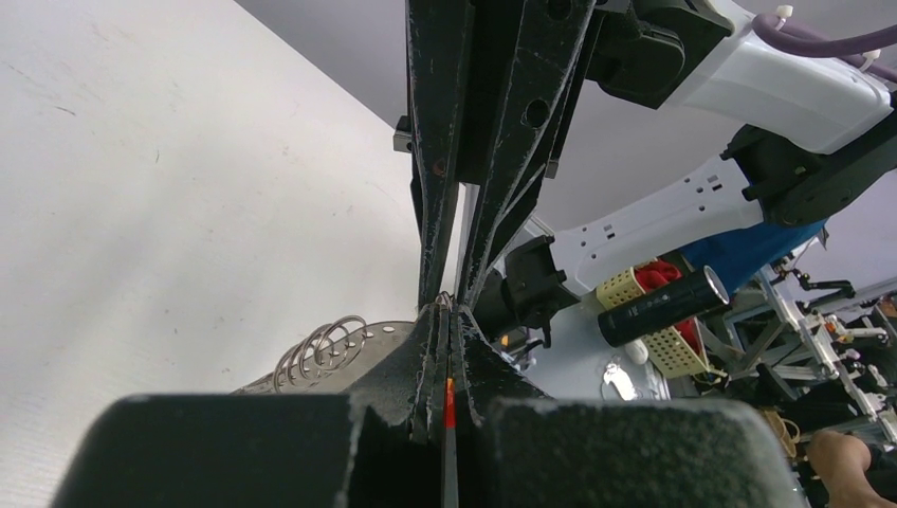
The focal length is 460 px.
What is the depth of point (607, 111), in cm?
71.5
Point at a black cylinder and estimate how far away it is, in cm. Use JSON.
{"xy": [693, 295], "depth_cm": 74.0}
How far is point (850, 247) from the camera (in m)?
2.677
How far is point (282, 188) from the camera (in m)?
0.480
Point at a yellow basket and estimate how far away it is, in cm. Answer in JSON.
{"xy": [677, 362], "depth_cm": 93.5}
